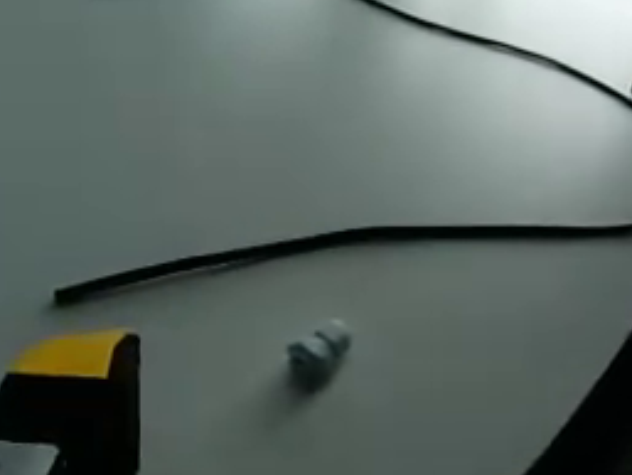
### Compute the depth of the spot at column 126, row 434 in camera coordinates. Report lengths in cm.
8.8cm

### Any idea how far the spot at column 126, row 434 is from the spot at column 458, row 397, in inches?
8.1in

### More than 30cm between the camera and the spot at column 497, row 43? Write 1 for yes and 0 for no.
1

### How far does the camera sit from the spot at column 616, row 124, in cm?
48.0cm

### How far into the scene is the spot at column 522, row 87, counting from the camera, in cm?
50.1cm

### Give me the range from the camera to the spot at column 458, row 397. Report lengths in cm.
25.8cm

